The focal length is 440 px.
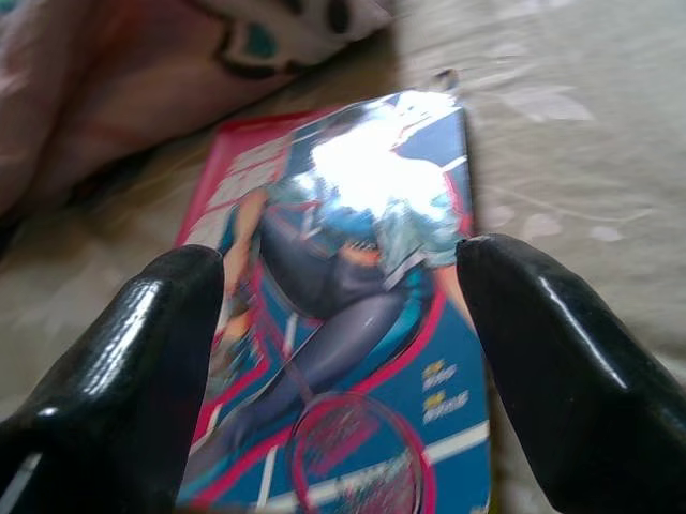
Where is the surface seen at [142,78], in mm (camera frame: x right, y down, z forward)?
(-125, -108, 267)

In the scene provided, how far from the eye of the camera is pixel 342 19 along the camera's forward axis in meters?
0.259

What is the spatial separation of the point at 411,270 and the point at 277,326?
0.194 feet

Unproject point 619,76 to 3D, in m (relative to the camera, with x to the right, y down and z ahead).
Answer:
(0.140, -0.089, 0.216)

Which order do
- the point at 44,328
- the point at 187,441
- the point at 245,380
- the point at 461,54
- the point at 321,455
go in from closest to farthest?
the point at 187,441
the point at 321,455
the point at 245,380
the point at 44,328
the point at 461,54

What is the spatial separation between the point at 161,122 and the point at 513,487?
10.38 inches

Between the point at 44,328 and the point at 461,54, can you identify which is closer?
the point at 44,328

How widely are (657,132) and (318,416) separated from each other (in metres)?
0.190

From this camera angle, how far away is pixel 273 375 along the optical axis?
0.540 ft

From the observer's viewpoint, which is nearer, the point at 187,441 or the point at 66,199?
the point at 187,441

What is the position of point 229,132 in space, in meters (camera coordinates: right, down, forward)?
(-0.070, -0.075, 0.268)

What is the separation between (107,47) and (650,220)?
307 millimetres

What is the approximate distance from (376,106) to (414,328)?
0.456ft

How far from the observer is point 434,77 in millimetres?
254

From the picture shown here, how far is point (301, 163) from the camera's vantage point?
232mm

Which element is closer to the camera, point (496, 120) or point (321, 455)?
point (321, 455)

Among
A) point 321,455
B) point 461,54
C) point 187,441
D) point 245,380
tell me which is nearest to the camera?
point 187,441

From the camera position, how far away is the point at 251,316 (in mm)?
183

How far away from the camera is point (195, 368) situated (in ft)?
0.259

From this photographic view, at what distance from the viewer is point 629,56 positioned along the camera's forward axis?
22.2cm

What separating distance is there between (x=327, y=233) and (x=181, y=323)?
0.131 m

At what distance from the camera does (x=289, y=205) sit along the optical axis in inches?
8.50

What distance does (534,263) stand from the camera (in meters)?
0.076
